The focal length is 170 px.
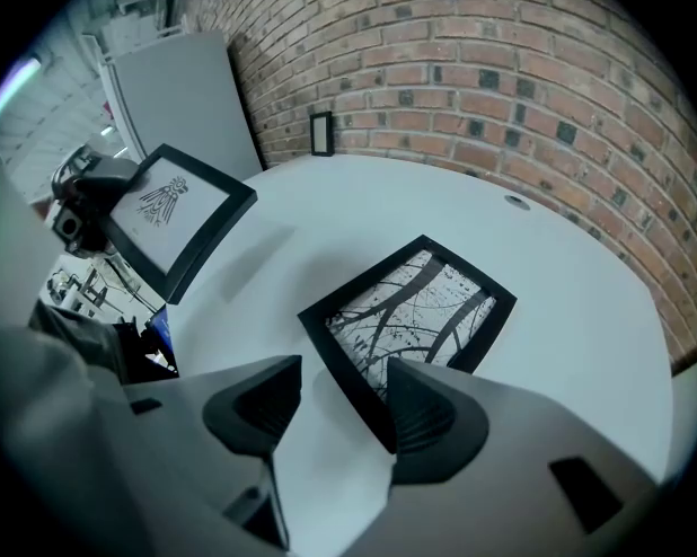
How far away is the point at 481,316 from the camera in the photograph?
0.126 m

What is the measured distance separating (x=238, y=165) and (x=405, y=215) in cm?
91.9

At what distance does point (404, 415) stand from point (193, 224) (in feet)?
0.657

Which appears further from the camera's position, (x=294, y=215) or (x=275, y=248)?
(x=294, y=215)

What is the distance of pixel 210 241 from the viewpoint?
0.112 m

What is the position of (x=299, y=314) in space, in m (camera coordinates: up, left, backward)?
(-0.032, 0.044, -0.150)

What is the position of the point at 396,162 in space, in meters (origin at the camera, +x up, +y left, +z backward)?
(0.314, -0.131, -0.404)

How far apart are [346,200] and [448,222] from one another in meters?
0.168

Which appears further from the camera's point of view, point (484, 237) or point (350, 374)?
point (484, 237)

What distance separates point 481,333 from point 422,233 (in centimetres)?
13.4

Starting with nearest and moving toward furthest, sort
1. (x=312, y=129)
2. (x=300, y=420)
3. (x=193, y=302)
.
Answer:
(x=300, y=420), (x=193, y=302), (x=312, y=129)

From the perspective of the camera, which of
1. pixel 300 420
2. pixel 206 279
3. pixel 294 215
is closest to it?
pixel 300 420

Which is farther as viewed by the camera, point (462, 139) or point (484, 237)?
point (462, 139)

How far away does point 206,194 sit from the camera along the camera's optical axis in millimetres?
119

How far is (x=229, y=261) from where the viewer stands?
0.218 meters

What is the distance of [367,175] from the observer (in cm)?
35.5

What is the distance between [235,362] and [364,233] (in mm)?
200

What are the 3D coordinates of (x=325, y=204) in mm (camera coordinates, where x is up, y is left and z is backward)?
(128, 40, -280)

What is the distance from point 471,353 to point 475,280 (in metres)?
0.074

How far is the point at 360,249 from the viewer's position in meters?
0.196

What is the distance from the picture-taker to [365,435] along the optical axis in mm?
89

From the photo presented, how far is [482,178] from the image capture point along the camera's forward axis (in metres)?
0.318

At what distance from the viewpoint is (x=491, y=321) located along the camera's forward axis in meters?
0.121
